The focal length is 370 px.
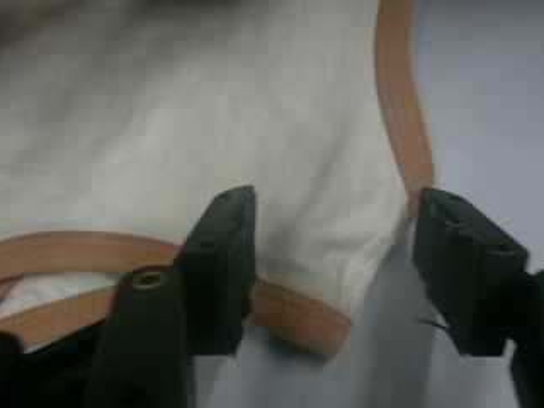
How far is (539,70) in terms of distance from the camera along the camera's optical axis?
0.13 m

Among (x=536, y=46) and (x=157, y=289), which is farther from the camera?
(x=536, y=46)

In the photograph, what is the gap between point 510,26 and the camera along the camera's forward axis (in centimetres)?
13.5

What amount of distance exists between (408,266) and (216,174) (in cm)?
6.8

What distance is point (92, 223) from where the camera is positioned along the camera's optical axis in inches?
4.69

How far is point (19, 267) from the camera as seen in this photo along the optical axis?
4.40 inches

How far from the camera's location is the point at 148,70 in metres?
0.16

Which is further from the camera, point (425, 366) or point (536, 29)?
point (536, 29)

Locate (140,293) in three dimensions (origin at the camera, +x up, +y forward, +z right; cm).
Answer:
(-1.6, 6.6, -2.3)

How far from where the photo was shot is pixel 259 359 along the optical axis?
0.10m

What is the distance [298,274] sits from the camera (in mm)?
98

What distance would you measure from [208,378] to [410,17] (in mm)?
143

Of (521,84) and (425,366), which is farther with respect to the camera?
(521,84)

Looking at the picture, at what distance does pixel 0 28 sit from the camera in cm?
16.9

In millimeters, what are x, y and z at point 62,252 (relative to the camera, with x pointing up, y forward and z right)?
(-14, 112, -61)

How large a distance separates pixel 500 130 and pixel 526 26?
0.05 meters

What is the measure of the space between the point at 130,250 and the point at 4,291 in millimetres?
39

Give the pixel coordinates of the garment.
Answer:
(198, 128)
